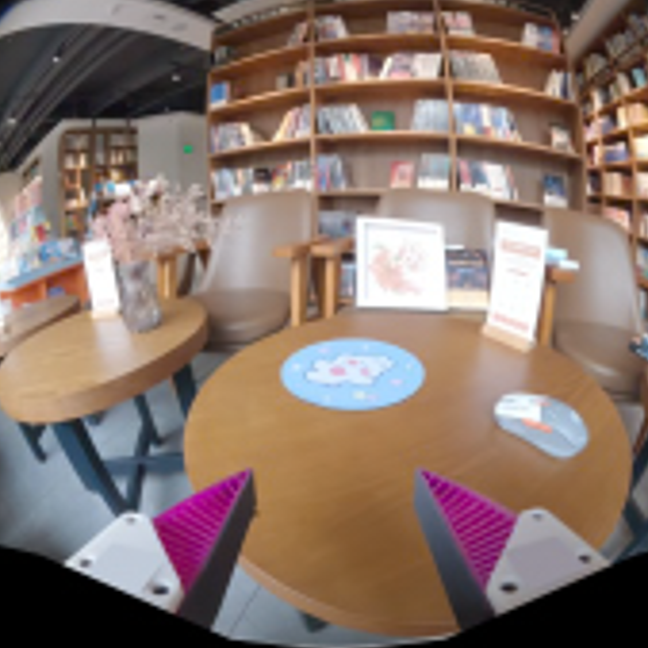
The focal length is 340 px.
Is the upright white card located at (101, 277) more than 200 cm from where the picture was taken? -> No
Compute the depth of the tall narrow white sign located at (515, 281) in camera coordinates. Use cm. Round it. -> Roughly 53 cm
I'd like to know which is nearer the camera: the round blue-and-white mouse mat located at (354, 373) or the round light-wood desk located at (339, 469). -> The round light-wood desk
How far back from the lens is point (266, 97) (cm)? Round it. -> Roughly 187 cm
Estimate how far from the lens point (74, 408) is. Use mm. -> Roughly 411 mm
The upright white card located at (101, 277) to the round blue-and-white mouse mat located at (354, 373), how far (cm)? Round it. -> Roughly 73 cm
